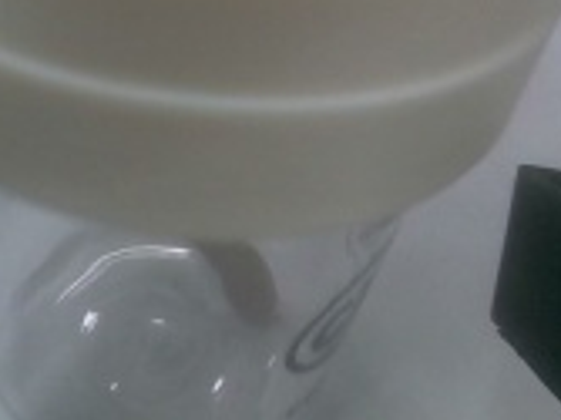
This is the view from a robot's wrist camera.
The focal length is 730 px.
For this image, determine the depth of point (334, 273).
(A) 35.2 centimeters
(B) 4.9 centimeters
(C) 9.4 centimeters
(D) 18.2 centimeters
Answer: (D) 18.2 centimeters
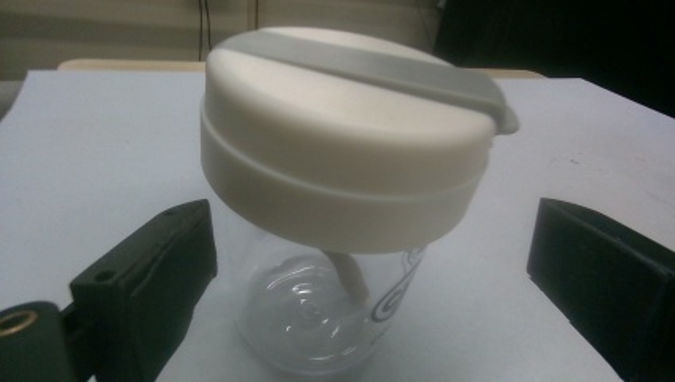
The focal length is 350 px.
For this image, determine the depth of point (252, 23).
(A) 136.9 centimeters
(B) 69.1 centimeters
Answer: (A) 136.9 centimeters
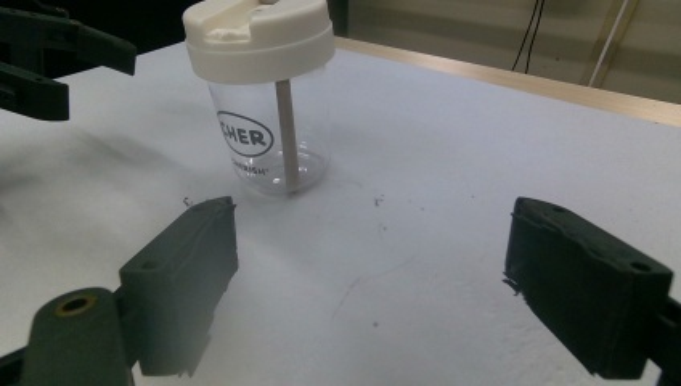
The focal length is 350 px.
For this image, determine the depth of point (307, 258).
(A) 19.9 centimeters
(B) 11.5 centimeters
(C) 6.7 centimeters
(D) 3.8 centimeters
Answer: (A) 19.9 centimeters
